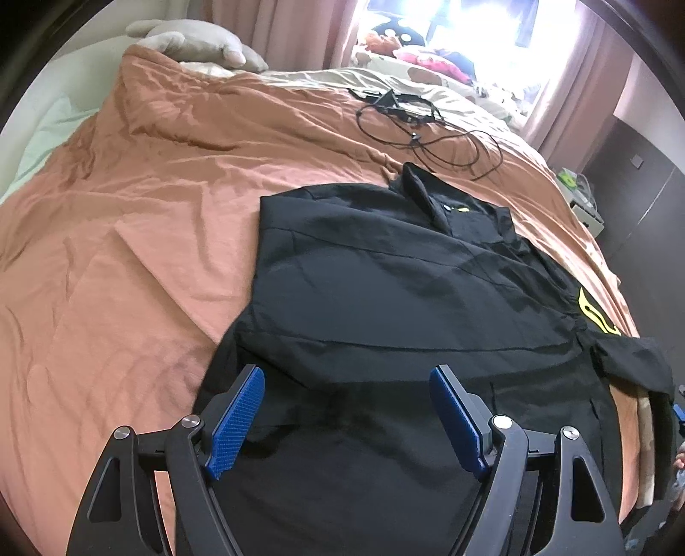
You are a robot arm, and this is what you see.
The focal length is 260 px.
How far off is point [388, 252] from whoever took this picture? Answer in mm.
304

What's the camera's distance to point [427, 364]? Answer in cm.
23.1

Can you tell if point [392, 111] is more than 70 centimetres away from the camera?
no

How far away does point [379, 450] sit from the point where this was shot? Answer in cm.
17.8

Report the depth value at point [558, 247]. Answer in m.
0.468

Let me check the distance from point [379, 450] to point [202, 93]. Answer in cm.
73.8

